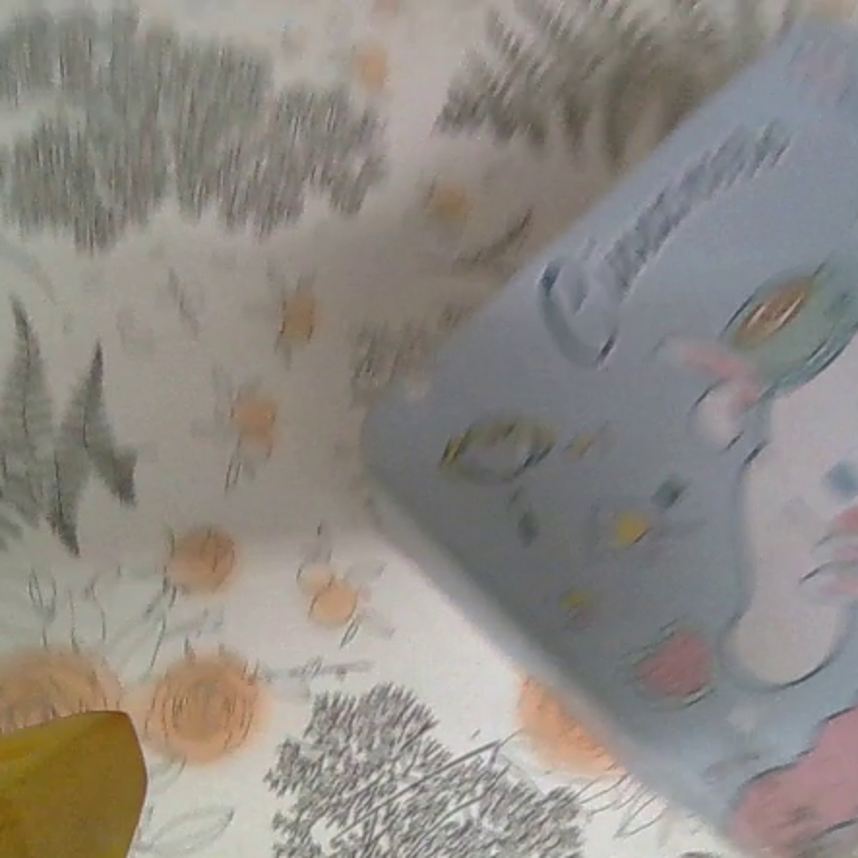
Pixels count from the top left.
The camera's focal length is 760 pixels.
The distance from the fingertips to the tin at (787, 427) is 4 inches.
